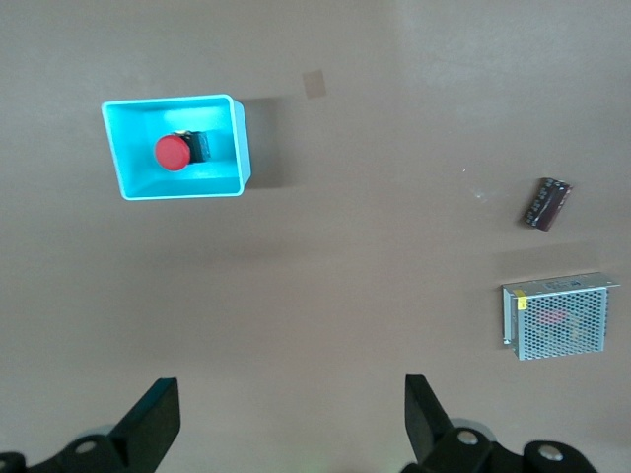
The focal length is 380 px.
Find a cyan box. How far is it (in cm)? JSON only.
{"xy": [136, 123], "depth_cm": 46.2}
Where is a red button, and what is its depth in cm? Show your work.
Location: (172, 148)
Endpoints: (155, 152), (189, 152)
Span in the image = 189 − 155 = 34 px
True span ≈ 3.8 cm
Distance = focal length × true span ÷ span in the image = 380 × 3.8 ÷ 34 = 42.5 cm
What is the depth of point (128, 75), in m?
0.462
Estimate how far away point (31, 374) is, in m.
0.630
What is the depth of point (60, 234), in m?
0.540
